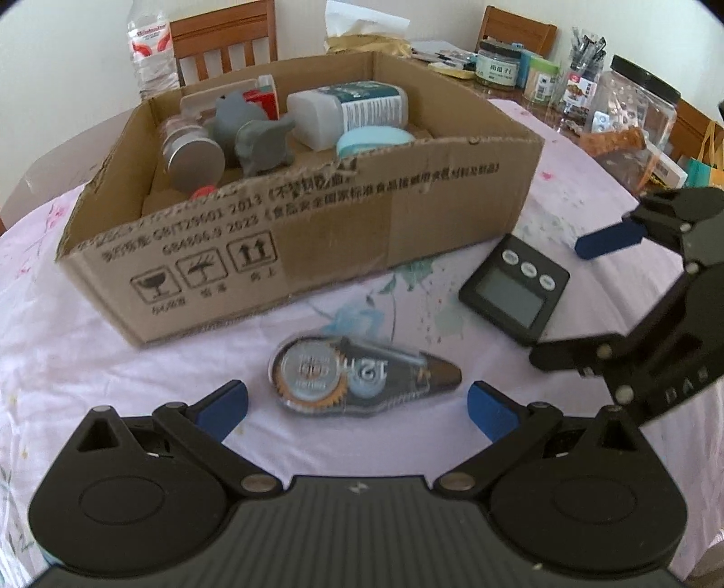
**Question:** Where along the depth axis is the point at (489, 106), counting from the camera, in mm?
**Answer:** Approximately 178 mm

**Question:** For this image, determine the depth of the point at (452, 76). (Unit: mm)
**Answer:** Approximately 456 mm

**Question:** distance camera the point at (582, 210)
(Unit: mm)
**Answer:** Approximately 237 mm

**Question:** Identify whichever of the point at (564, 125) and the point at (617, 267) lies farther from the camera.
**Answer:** The point at (564, 125)

